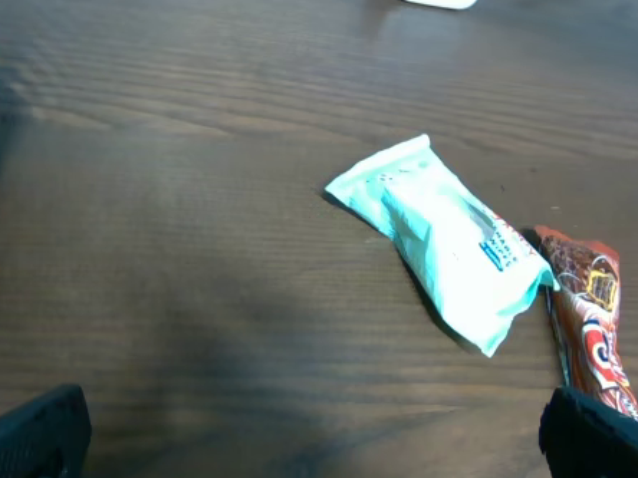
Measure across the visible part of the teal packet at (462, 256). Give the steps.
True size ≈ 11.5 cm
Edge pixels: (369, 158), (516, 313)
Size in the image = √((516 − 369)² + (313 − 158)²) = 214 px
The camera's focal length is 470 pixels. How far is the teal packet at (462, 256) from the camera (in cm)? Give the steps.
Depth = focal length × true size ÷ size in the image = 470 × 11.5 ÷ 214 = 25.3 cm
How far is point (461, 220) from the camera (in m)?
0.246
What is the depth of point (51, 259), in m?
0.223
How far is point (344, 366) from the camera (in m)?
0.221
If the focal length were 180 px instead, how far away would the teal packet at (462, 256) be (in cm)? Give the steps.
Depth = focal length × true size ÷ size in the image = 180 × 11.5 ÷ 214 = 9.7 cm
